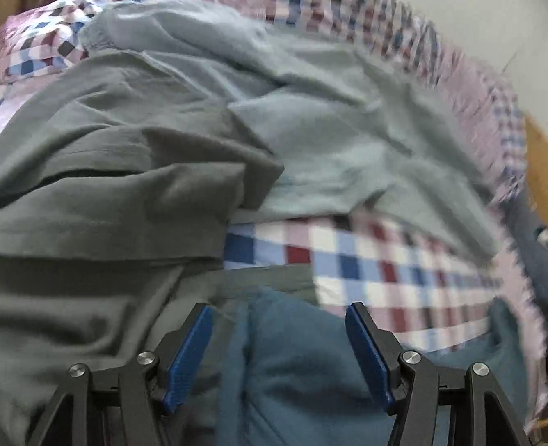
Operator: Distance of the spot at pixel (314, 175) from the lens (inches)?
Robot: The depth is 10.0 in.
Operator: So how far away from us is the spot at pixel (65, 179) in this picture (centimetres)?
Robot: Estimated at 9.9 cm.
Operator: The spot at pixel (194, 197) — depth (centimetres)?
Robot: 15.6 cm.
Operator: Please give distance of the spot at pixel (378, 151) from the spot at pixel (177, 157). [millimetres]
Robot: It's about 241 mm.
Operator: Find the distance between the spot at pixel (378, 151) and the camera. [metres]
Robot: The depth is 0.290 m.
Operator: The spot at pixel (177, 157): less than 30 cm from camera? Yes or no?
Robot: Yes.
